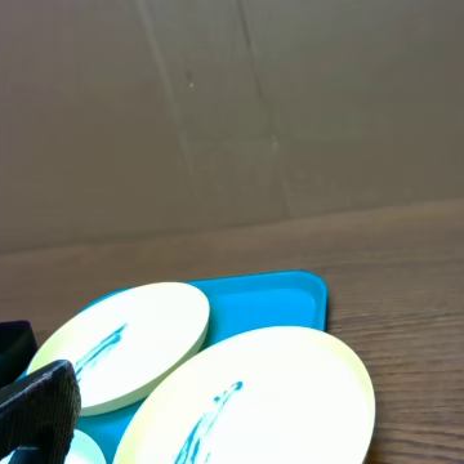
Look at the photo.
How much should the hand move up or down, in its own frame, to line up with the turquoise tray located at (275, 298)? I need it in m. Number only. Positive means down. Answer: 0.184
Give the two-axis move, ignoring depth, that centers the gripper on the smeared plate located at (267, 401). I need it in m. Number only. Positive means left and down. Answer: 0.008, 0.183
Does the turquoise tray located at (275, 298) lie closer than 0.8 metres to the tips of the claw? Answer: yes
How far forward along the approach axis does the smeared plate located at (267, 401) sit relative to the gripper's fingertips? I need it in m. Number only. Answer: 0.166
